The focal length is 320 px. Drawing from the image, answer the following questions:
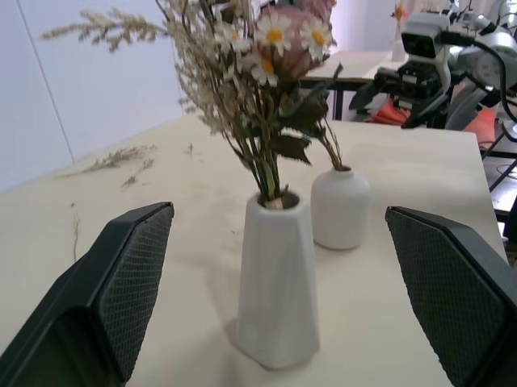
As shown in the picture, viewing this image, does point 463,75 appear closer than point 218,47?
No

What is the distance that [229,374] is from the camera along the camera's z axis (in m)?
0.242

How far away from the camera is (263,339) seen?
227 mm

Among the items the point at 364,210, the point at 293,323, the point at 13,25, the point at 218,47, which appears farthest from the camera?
the point at 13,25

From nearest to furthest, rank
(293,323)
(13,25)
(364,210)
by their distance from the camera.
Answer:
1. (293,323)
2. (364,210)
3. (13,25)

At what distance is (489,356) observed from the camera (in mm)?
60

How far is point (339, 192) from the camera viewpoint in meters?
0.331

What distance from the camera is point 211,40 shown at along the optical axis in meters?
0.158

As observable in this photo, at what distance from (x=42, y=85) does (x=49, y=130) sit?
8.0cm

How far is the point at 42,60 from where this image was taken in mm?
541

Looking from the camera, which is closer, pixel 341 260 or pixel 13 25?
pixel 341 260

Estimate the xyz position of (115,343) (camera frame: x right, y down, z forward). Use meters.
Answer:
(-0.028, 0.030, 0.063)

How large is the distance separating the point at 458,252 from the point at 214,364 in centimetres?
23.0

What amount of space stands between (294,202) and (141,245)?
0.472 feet

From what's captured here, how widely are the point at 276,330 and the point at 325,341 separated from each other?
0.066 meters

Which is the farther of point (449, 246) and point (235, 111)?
point (235, 111)

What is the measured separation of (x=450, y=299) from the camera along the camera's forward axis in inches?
2.77

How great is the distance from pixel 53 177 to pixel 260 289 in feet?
1.732

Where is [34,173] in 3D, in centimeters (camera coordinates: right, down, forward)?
(-40.2, -3.9, 57.0)

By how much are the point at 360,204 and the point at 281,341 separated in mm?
170

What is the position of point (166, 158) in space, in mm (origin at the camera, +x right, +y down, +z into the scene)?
(-178, -70, 621)

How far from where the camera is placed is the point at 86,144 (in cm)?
64.4

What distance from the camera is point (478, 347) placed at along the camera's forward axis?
62 millimetres
